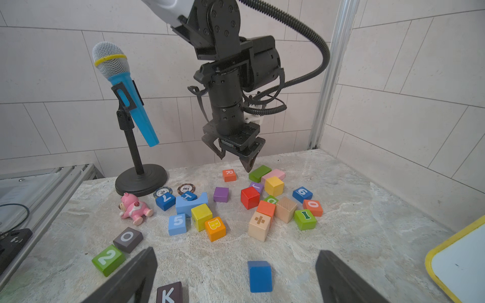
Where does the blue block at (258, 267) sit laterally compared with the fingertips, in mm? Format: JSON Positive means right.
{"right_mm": 32}

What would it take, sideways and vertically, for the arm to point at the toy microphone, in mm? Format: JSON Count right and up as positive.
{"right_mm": -220, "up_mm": 109}

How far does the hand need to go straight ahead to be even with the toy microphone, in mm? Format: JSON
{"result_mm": 273}

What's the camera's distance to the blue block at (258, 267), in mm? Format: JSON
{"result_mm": 241}

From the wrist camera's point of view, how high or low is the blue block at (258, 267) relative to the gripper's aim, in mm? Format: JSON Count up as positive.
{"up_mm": -145}

